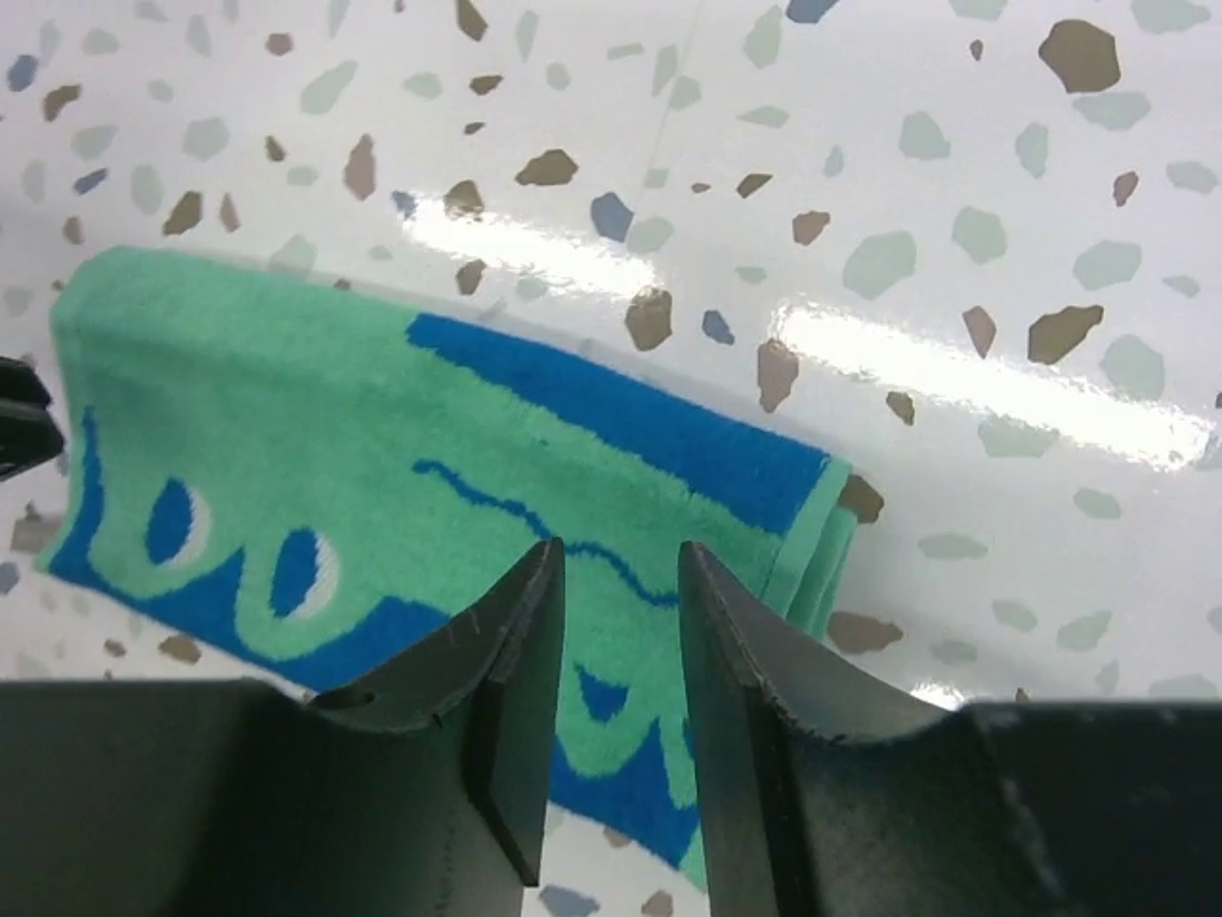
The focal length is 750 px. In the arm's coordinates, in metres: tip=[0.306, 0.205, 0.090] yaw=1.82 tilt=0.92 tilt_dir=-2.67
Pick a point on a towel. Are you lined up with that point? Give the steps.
Towel: pixel (312, 467)
Where the gripper would land if lowered straight down: (676, 539)
Offset right in the image ≈ -0.119 m
Offset up in the image ≈ 0.020 m
Image right, in the arm's axes = (cos(yaw), sin(yaw)) = (cos(1.82), sin(1.82)) = (-0.247, 0.969)
Image up, in the arm's axes = (-sin(yaw), cos(yaw)) = (-0.969, -0.247)
Move = offset right * image right + offset up * image up = -0.119 * (-0.247, 0.969) + 0.020 * (-0.969, -0.247) = (0.010, -0.120) m
New position = tip + move = (0.306, 0.205) + (0.010, -0.120) = (0.316, 0.085) m
Length of the move = sqrt(0.010^2 + (-0.120)^2) = 0.120 m
Lined up (within 0.02 m)? 0.120 >= 0.02, so no
